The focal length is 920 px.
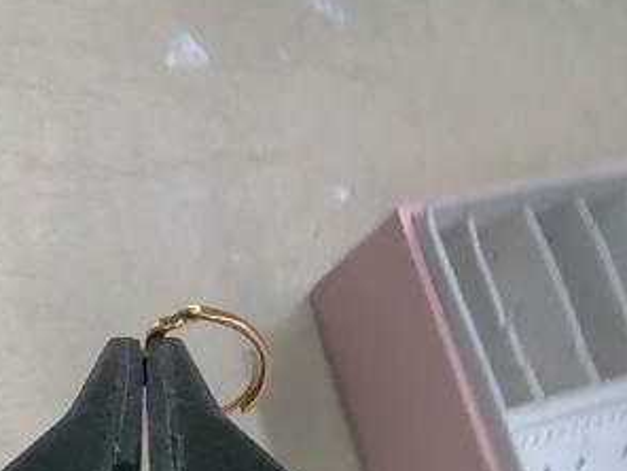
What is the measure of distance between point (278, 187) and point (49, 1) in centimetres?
11.8

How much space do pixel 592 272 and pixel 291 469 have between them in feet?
0.386

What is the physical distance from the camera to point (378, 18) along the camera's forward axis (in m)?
0.411

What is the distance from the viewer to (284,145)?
1.214 ft

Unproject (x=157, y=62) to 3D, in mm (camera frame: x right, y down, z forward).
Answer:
(-63, -69, 364)

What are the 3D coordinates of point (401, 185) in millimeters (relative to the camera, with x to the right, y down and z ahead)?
(33, -20, 382)

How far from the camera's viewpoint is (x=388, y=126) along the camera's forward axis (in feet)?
1.281

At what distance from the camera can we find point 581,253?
0.304 meters

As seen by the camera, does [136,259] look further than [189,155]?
No

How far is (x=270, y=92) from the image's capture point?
37.8 centimetres

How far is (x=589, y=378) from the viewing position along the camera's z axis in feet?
0.936

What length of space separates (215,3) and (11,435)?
0.644 feet

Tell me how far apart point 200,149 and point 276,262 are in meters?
0.053

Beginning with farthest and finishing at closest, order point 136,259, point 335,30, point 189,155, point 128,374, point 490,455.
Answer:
point 335,30 > point 189,155 > point 136,259 > point 490,455 > point 128,374

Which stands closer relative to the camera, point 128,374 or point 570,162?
point 128,374

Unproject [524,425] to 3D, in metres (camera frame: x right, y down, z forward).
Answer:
(0.058, 0.054, 0.271)

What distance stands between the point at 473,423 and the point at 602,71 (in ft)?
0.762

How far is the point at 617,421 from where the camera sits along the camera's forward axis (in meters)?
0.284

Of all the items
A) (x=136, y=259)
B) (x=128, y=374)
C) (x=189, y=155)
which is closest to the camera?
(x=128, y=374)

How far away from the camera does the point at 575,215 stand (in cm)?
30.6

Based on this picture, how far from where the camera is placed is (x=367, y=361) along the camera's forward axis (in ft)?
1.032

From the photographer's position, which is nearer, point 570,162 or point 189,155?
point 189,155

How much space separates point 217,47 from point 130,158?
0.210 ft
